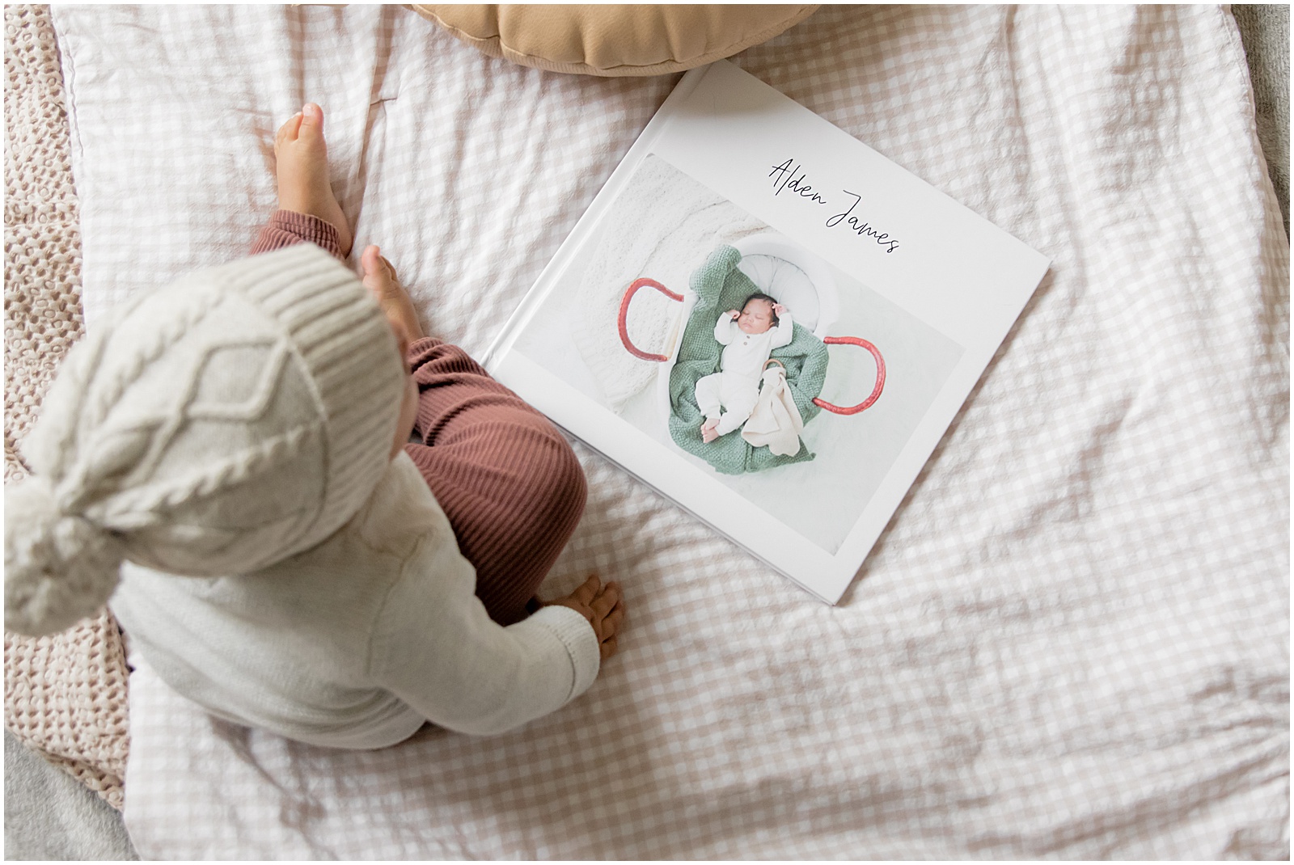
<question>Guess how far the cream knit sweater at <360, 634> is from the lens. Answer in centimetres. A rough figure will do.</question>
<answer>70 centimetres</answer>
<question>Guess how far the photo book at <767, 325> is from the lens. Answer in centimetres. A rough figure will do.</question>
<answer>94 centimetres</answer>
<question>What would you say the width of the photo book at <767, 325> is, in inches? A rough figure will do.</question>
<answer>12 inches</answer>
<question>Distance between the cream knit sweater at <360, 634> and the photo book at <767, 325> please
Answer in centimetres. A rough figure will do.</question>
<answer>40 centimetres</answer>
